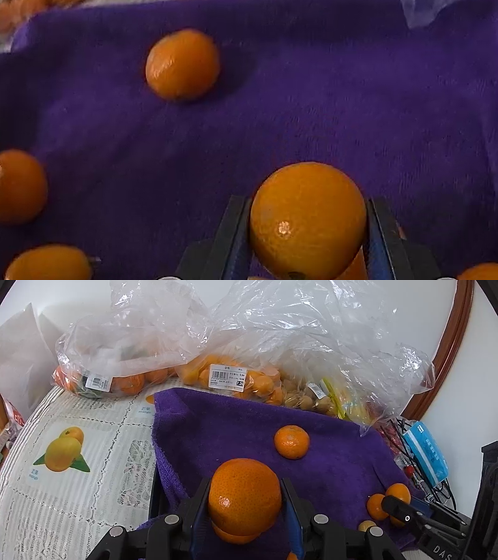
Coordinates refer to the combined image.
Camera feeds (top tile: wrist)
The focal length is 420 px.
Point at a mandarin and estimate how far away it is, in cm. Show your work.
Location: (183, 64)
Endpoints: (182, 30), (182, 100)
Apparent size = 100 - 30 = 70 px
Actual size ~ 3.9 cm
Distance from the camera = focal length * actual size / apparent size = 420 * 3.9 / 70 = 23.4 cm
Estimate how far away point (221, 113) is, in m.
0.221
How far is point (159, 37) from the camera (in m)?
0.259
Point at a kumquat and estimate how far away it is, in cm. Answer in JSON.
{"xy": [48, 276], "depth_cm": 13.4}
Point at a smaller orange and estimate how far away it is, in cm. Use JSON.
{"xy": [308, 221], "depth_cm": 10.0}
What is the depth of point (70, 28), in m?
0.265
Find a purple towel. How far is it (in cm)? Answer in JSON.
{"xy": [437, 100], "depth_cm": 20.5}
